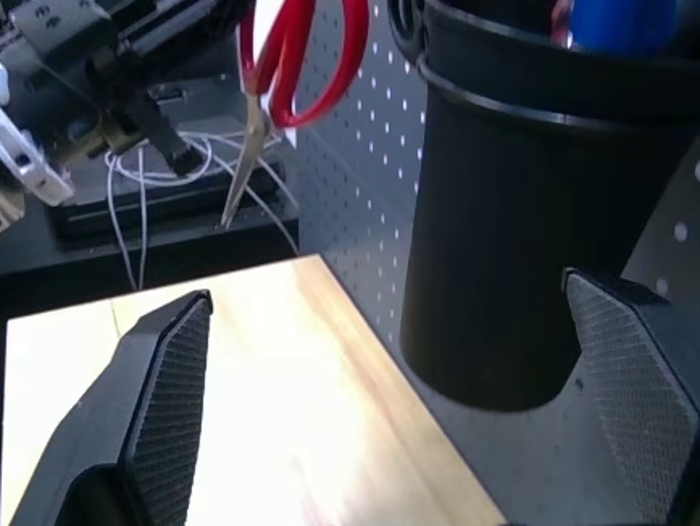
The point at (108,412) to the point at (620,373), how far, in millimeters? 80 millimeters
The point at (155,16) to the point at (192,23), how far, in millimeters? 15 millimeters
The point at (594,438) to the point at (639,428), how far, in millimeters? 247 millimeters
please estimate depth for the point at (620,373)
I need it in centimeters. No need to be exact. 10 centimeters
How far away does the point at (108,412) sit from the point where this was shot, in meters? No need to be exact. 0.09 meters
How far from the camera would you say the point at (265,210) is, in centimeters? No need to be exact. 83 centimeters
